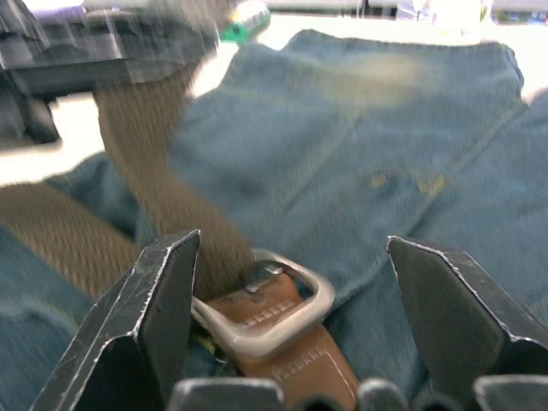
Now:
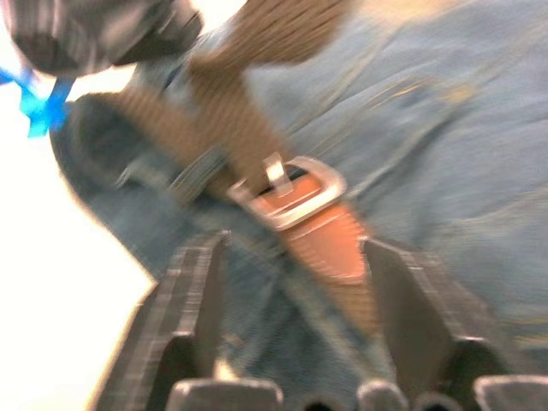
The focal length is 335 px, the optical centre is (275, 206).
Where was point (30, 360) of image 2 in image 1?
out of view
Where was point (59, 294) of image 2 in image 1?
out of view
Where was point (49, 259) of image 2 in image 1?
out of view
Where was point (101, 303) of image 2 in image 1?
out of view
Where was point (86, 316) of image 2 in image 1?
out of view
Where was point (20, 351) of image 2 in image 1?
out of view
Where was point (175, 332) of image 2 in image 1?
on the gripper
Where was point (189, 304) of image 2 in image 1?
on the gripper
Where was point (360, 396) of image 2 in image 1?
on the gripper
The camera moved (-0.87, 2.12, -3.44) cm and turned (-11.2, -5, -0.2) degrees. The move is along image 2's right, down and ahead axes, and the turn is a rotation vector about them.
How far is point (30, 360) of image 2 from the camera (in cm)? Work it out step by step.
Same point in image 1: out of view, so can't triangulate
Estimated depth ≈ 15.0 cm
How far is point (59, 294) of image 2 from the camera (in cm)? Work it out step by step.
Same point in image 1: out of view, so can't triangulate
Estimated depth ≈ 17.0 cm
